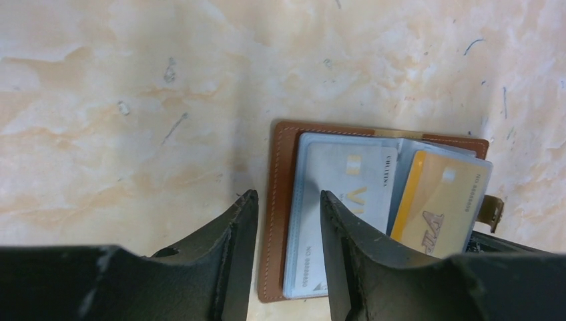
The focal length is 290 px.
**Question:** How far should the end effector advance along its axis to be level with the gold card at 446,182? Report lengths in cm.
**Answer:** 2.2

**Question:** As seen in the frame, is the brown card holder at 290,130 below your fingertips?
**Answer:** no

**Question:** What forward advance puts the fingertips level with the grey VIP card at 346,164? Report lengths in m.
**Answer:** 0.018

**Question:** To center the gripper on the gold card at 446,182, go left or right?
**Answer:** right

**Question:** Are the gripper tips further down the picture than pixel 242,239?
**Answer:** no

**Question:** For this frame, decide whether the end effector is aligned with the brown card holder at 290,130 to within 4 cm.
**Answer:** yes

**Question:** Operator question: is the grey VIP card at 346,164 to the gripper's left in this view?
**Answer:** no

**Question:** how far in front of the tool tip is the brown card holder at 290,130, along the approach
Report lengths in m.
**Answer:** 0.028

